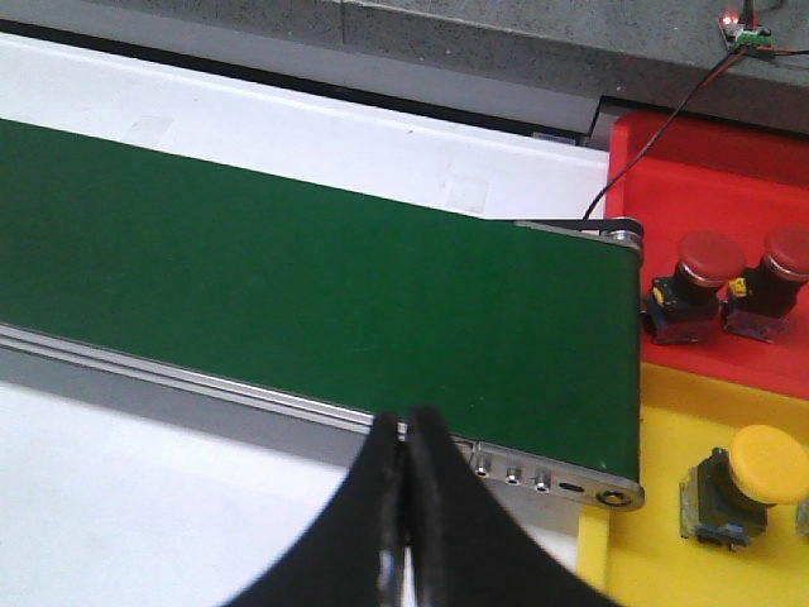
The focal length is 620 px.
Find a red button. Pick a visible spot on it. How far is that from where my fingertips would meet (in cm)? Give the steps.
Where the fingertips would meet: at (416, 459), depth ≈ 11.7 cm
Red button: at (712, 256), depth ≈ 36.2 cm
Ahead = object depth − fingertip depth = 36.2 − 11.7 = 24.5 cm
Right of the fingertips ≈ 17.7 cm
Down from the fingertips ≈ -5.1 cm
Straight-line distance = √(ahead² + right² + down²) = √(24.5² + 17.7² + (-5.1)²) = 30.7 cm
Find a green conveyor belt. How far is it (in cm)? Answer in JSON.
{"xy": [352, 300], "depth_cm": 34.4}
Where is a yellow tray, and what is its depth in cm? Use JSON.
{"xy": [636, 557], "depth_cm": 33.0}
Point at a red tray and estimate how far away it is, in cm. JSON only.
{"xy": [735, 182], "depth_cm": 51.9}
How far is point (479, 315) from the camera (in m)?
0.341
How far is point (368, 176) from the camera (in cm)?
51.1
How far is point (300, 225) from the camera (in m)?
0.376
